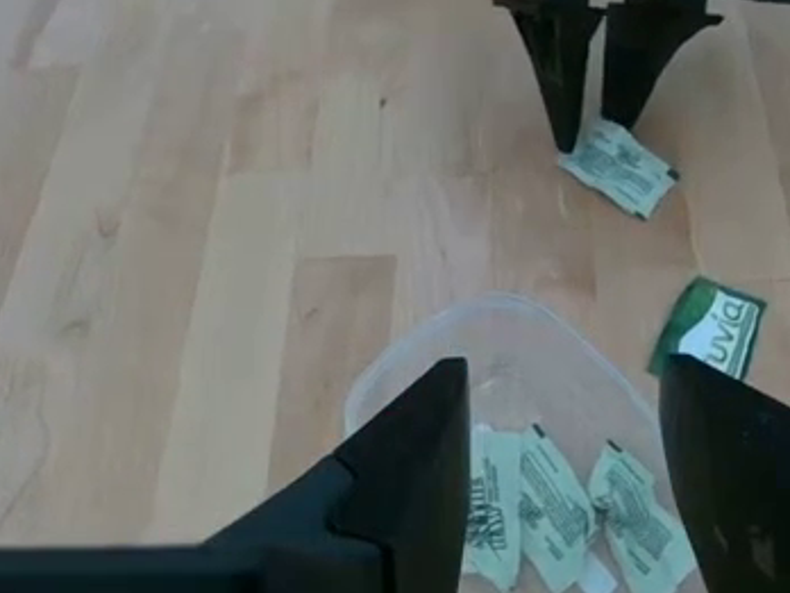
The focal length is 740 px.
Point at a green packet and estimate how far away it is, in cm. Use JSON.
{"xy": [709, 332], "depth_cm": 31.9}
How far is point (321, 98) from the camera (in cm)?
39.8
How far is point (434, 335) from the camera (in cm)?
32.9
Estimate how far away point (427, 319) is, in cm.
33.3
